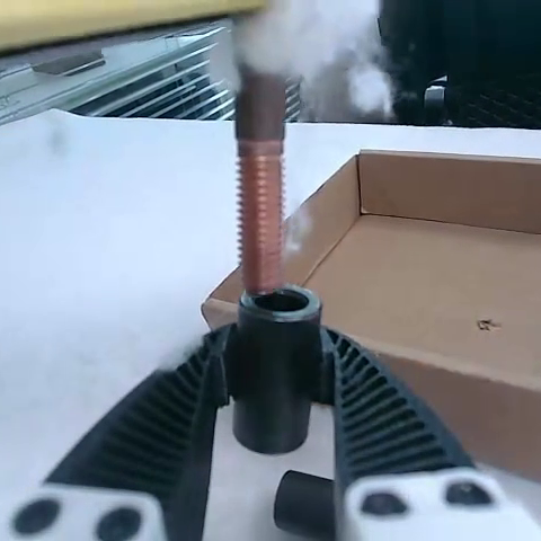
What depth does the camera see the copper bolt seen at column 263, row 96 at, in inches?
3.6 in

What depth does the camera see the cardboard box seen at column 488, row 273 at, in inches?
9.9 in

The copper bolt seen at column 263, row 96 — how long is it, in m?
0.044 m

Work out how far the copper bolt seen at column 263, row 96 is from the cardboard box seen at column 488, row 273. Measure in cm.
19.2 cm

